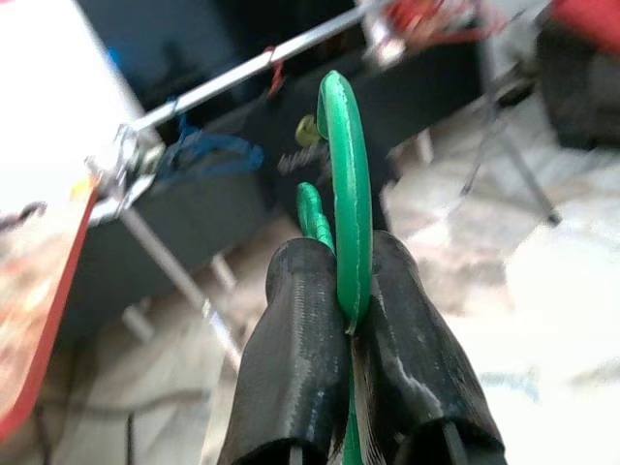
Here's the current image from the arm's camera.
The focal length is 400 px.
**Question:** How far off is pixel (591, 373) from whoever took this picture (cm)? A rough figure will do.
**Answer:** 89 centimeters

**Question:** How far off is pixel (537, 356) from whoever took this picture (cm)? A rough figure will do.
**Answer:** 96 centimeters

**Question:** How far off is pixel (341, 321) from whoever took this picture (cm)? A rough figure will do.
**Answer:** 7 centimeters

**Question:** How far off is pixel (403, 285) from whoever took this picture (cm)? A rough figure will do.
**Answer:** 7 centimeters

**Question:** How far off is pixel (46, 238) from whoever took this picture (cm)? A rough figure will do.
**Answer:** 77 centimeters

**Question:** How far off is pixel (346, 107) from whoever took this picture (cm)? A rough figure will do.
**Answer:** 7 centimeters

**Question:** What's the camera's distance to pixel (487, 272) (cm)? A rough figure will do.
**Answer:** 124 centimeters

